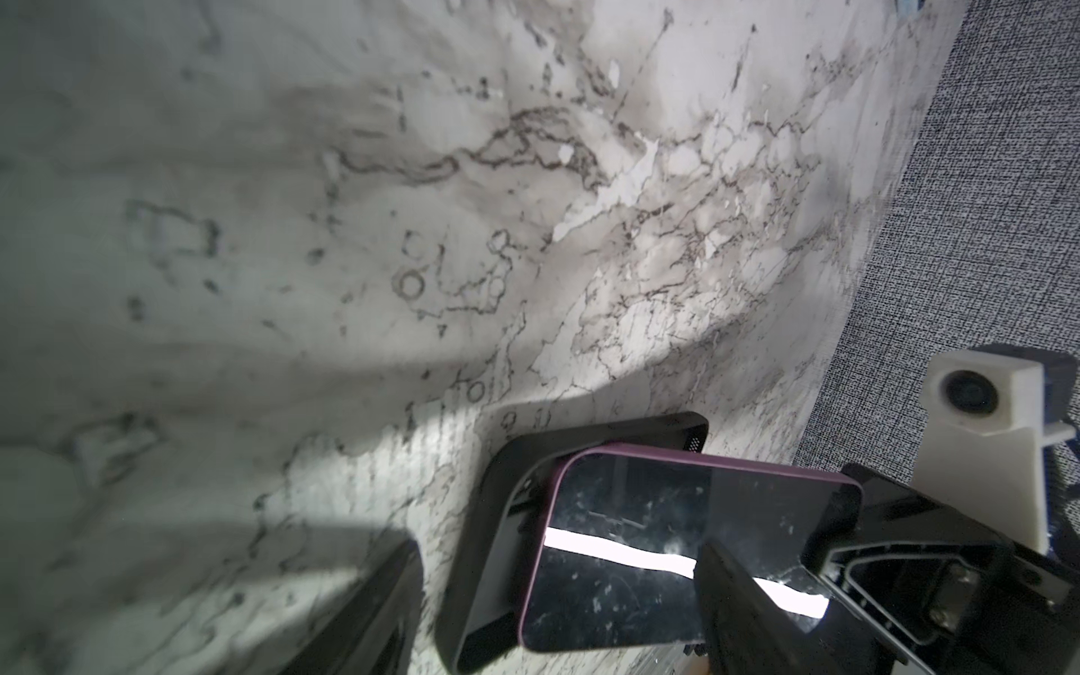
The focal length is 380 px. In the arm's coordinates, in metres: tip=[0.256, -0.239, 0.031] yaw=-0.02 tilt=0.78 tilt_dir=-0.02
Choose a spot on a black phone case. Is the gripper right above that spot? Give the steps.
Black phone case: at (489, 572)
Spot straight below the gripper: (509, 523)
Error right in the image ~ -0.005 m
Error up in the image ~ -0.020 m
Image right, in the arm's axes = (cos(yaw), sin(yaw)) = (cos(-0.02), sin(-0.02)) = (1.000, -0.020)
Image up, in the arm's axes = (-sin(yaw), cos(yaw)) = (0.020, 1.000)
Move = error right * image right + error up * image up = -0.005 * (1.000, -0.020) + (-0.020) * (0.020, 1.000) = (-0.005, -0.020) m
Target = tip + move = (0.256, -0.239) + (-0.005, -0.020) = (0.251, -0.259) m
Length of the move = sqrt((-0.005)**2 + (-0.020)**2) = 0.021 m
Lined up (within 0.02 m)? 0.021 >= 0.02, so no
